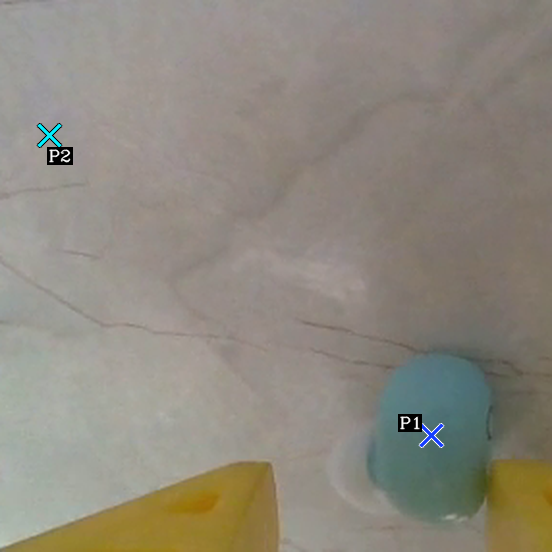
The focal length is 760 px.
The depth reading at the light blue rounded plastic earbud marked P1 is 9 cm.
